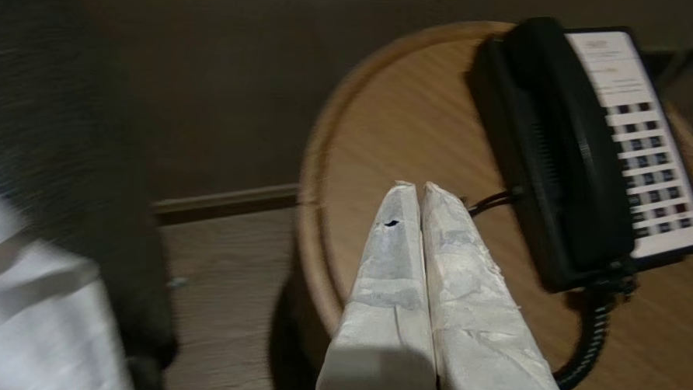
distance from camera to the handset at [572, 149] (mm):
376
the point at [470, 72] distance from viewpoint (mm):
469
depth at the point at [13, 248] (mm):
247
